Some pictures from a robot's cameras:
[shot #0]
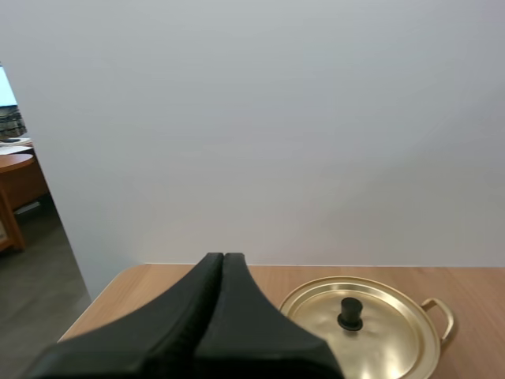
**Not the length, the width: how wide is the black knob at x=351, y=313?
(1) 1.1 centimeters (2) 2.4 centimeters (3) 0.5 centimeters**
(2) 2.4 centimeters

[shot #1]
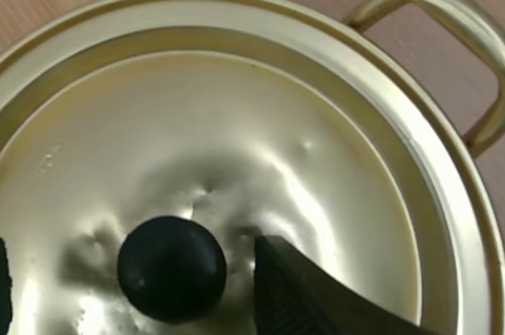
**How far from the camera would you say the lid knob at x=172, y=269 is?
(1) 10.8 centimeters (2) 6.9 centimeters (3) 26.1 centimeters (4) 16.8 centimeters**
(1) 10.8 centimeters

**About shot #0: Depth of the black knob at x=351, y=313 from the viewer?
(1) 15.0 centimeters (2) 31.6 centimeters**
(2) 31.6 centimeters

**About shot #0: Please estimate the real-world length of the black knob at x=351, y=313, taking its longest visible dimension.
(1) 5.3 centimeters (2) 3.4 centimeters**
(2) 3.4 centimeters

